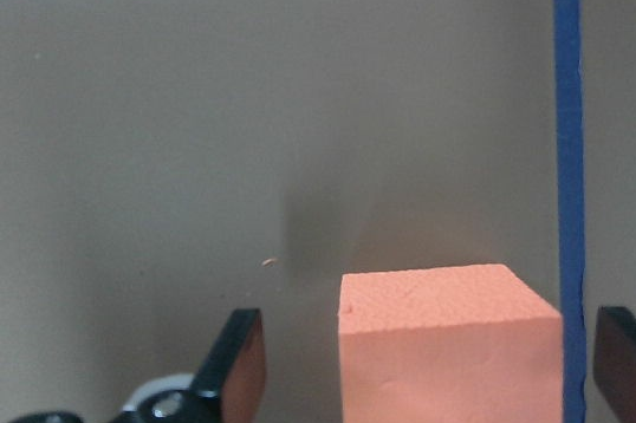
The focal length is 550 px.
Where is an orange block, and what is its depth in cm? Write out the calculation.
Pixel: (450, 351)
Endpoints: (342, 372), (562, 370)
Apparent size = √((562 − 342)² + (372 − 370)²) = 220 px
Real size ≈ 5.5 cm
Distance = focal length × real size ÷ apparent size = 550 × 5.5 ÷ 220 = 13.8 cm
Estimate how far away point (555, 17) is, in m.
0.19
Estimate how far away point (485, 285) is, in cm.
16.8
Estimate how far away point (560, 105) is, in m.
0.20
